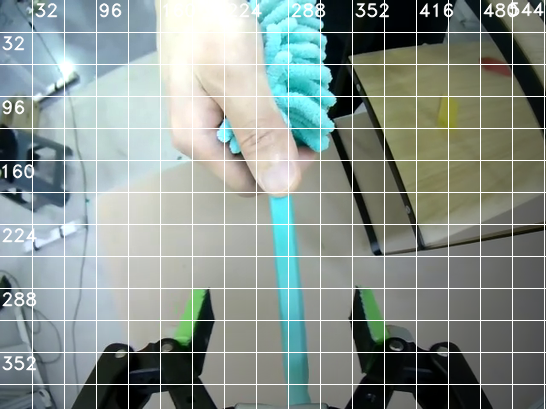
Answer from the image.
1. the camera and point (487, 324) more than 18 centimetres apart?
Yes.
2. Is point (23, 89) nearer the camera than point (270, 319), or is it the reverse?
point (270, 319)
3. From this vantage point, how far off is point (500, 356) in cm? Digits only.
36.6
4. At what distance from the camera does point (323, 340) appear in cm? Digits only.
38.9
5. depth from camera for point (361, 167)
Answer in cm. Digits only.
42.9
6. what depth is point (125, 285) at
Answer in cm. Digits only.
41.2
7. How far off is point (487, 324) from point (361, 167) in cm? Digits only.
31.9
